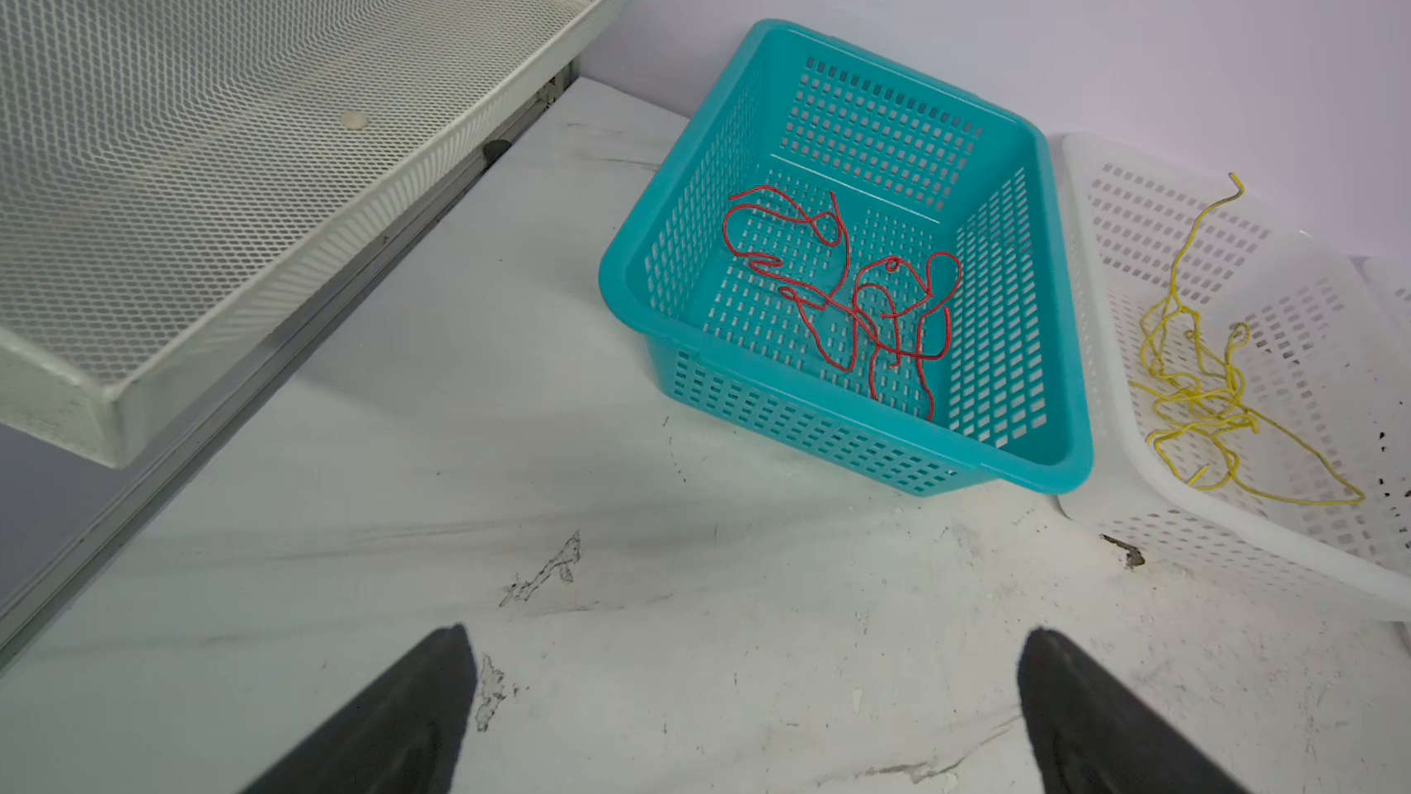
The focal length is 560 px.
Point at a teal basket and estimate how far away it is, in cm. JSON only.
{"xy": [818, 118], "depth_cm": 50.9}
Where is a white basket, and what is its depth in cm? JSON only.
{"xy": [1401, 441], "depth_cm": 38.2}
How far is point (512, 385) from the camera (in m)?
0.34
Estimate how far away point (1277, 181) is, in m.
0.48
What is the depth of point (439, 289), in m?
0.37
